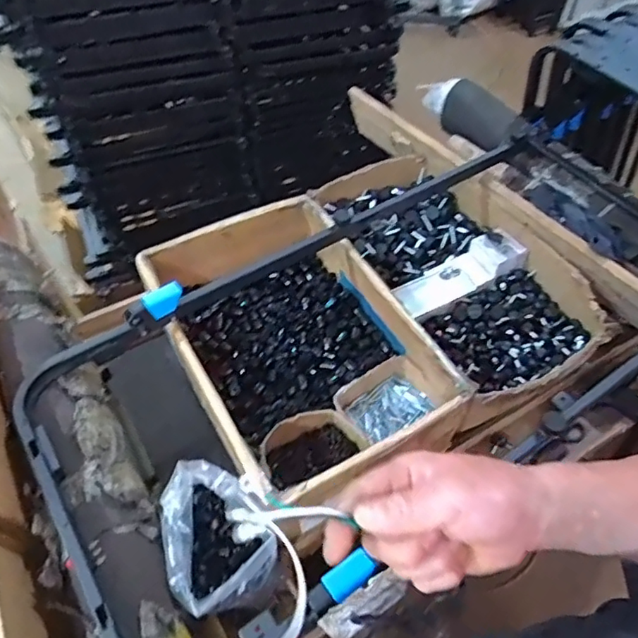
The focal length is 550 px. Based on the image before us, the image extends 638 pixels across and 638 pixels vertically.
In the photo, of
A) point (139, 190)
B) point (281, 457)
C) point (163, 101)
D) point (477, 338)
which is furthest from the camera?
point (139, 190)

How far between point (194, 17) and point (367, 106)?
0.523 meters

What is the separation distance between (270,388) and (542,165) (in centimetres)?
71.0

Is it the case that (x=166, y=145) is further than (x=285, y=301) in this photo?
Yes

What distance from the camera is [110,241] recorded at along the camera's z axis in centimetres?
171.3

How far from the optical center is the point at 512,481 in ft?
1.198

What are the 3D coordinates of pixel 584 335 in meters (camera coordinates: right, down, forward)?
(0.483, 0.031, 0.969)

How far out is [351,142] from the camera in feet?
7.204

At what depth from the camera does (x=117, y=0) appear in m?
1.414

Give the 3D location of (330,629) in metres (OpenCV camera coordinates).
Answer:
(0.017, 0.428, 0.746)

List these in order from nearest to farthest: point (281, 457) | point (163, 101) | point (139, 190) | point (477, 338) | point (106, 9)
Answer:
1. point (281, 457)
2. point (477, 338)
3. point (106, 9)
4. point (163, 101)
5. point (139, 190)

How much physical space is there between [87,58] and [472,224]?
3.718ft

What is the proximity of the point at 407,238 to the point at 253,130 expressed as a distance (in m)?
0.803

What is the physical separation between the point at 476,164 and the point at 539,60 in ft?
0.973

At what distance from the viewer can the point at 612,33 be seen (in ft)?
3.683

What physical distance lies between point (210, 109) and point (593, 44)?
1085 mm

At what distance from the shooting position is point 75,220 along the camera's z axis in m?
2.039

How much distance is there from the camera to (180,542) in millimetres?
714

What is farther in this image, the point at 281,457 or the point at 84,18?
the point at 84,18

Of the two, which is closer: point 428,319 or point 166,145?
point 428,319

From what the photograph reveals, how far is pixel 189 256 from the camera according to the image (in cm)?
102.4

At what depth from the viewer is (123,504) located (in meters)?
0.714

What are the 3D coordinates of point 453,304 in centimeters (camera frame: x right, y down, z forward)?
(26.2, -2.8, 104.8)
